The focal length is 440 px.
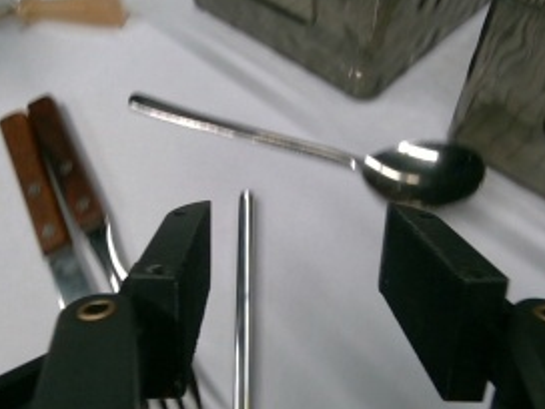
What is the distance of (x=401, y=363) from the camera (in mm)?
156

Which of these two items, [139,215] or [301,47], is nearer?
[139,215]

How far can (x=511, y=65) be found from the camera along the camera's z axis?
0.520 ft

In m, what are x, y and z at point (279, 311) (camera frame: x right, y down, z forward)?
(0.003, 0.042, 0.170)

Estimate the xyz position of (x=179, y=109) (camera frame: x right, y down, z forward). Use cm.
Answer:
(-5.1, -5.2, 23.6)

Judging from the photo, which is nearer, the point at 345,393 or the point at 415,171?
the point at 345,393

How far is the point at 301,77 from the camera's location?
0.240 m

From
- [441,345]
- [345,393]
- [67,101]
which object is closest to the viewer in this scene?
[441,345]

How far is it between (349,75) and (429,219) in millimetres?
143

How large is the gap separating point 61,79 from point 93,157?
0.075 meters

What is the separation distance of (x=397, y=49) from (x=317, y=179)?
0.251 ft

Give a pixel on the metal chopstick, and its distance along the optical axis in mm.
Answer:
[245, 303], 173 mm

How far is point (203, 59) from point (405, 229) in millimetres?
202

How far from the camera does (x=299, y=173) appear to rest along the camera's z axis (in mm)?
206

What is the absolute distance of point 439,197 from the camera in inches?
7.01

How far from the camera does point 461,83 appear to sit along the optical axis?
22.7 centimetres

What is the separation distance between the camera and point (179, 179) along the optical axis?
21.1cm

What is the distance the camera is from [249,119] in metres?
0.227
